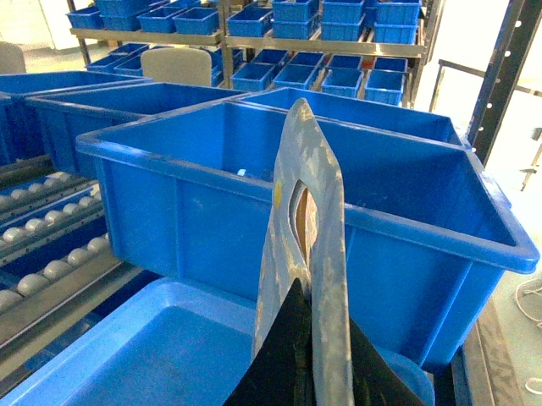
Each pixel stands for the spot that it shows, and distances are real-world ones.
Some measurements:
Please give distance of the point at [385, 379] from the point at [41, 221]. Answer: about 73.9 cm
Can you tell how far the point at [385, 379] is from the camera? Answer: about 6.3 cm
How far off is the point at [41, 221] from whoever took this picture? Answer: about 63.5 cm
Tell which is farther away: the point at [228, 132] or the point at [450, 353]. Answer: the point at [228, 132]
